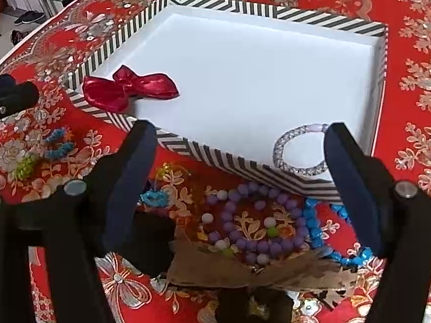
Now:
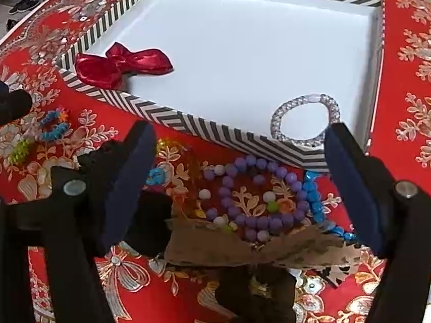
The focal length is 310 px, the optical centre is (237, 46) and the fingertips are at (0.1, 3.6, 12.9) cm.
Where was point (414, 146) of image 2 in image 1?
[412, 175]
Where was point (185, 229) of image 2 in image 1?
[188, 251]
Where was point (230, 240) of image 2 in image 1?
[230, 263]
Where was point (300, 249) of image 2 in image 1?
[298, 273]
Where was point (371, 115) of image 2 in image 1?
[371, 145]
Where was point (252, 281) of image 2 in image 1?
[251, 301]
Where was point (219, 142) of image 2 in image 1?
[222, 169]
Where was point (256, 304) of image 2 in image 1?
out of view
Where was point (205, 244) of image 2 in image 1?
[206, 266]
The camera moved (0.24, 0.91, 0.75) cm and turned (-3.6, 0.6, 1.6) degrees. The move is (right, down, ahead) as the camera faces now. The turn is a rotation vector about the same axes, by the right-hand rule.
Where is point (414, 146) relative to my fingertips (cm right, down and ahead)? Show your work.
Match in image 1: (412, 175)
Lens distortion: too large to triangulate
Estimated depth ≈ 22.9 cm
Right of the camera ≈ 15.4 cm
Down from the camera ≈ 8.8 cm
Offset = (right, down, depth) - fingertips = (15.4, 8.8, 22.9) - (0.1, 3.6, 12.9) = (15.3, 5.2, 10.0) cm
If I closed now, would that point be between the fingertips? no
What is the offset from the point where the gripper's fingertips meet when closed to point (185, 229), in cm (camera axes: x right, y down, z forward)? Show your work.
Match in image 1: (188, 251)
Lens distortion: too large to triangulate
Estimated depth ≈ 18.0 cm
Right of the camera ≈ -3.5 cm
Down from the camera ≈ 12.3 cm
Offset = (right, down, depth) - fingertips = (-3.5, 12.3, 18.0) - (0.1, 3.6, 12.9) = (-3.6, 8.7, 5.1) cm
If I closed now, would that point be between the fingertips? no
